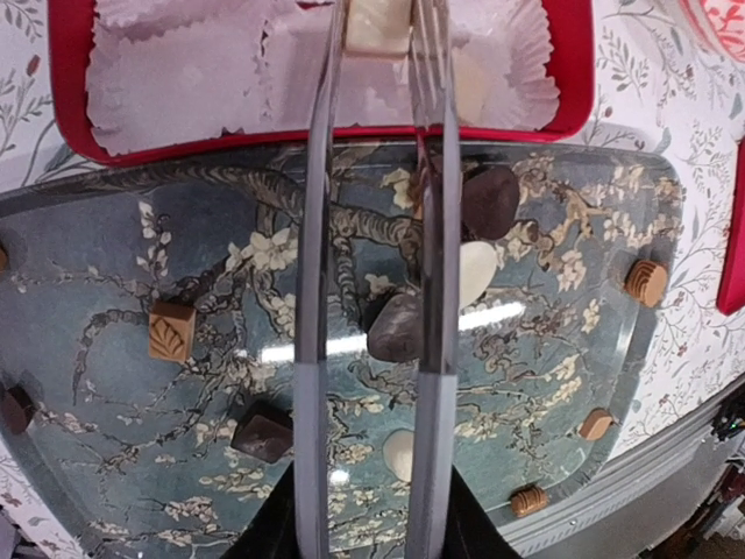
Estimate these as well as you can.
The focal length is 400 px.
Hit the chocolate at 490,203 sideways toward the nearest side edge of the frame. Which way is that, left or right?
Answer:
right
With col = int(2 * x / width), which index would the chocolate at 490,203 get, column 0 or column 1?
Answer:
column 1
